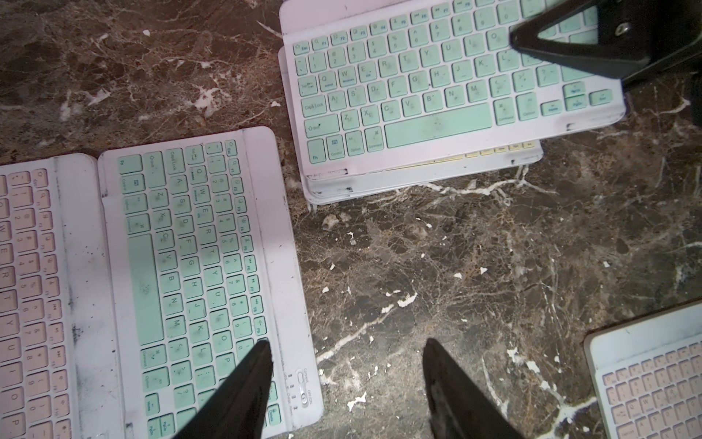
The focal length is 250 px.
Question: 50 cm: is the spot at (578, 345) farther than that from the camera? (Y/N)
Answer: N

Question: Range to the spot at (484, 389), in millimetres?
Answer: I'd say 234 mm.

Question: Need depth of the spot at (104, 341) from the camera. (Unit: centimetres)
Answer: The camera is 19.4 cm from the spot at (104, 341).

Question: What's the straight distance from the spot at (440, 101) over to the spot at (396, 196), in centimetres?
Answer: Straight line: 8.8 cm.

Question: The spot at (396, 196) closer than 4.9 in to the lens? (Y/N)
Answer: N

